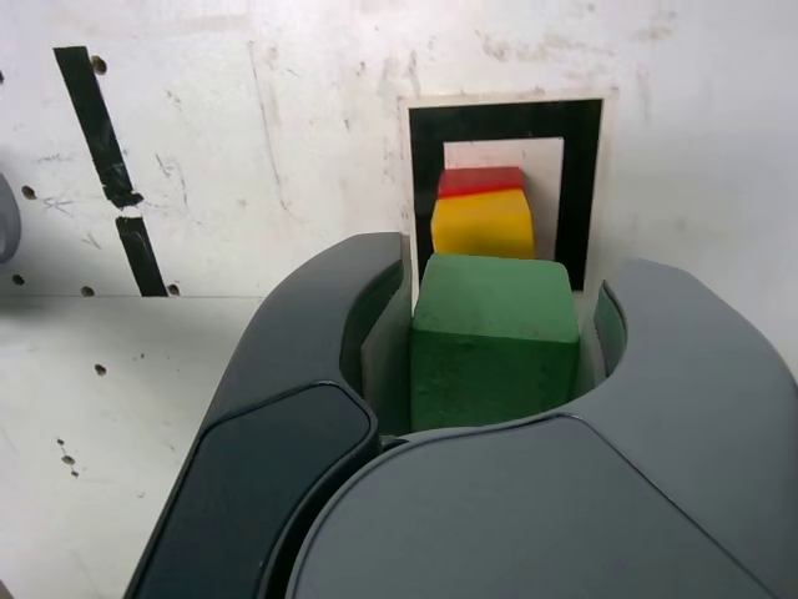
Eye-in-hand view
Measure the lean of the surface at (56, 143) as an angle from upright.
~90 deg
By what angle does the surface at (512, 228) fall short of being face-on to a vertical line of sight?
~24 deg
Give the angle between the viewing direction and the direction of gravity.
~28 deg
